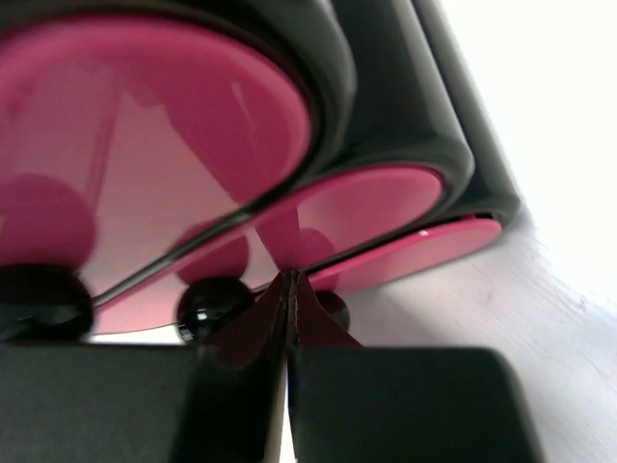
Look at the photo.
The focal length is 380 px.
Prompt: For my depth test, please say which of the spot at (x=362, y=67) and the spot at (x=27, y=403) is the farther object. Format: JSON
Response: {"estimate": "spot at (x=362, y=67)"}

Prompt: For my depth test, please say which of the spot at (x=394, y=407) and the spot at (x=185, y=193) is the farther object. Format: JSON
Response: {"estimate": "spot at (x=185, y=193)"}

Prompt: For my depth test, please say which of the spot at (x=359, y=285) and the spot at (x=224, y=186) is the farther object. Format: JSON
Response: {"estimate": "spot at (x=359, y=285)"}

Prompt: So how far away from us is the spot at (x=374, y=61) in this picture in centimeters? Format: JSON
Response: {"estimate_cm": 8.7}

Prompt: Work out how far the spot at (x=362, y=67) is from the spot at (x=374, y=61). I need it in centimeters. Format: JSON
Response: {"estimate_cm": 0.4}

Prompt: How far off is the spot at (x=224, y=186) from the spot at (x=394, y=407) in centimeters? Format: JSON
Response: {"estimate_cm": 5.9}

